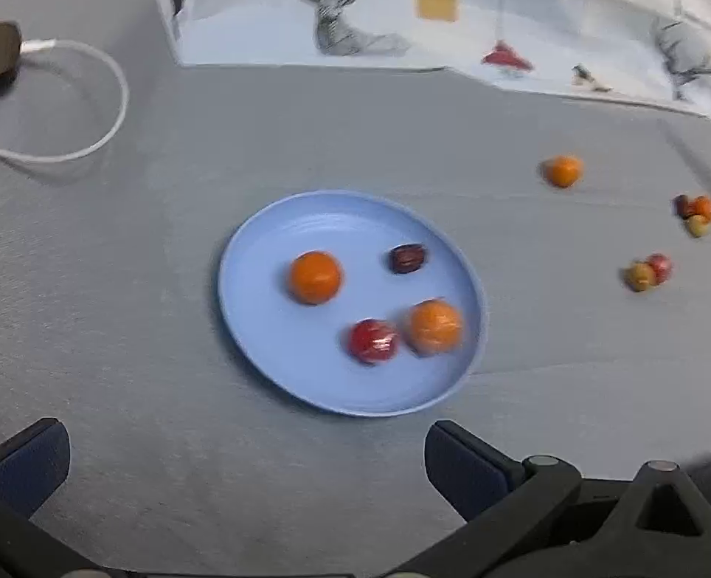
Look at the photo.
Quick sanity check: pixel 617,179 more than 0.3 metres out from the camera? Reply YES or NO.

YES

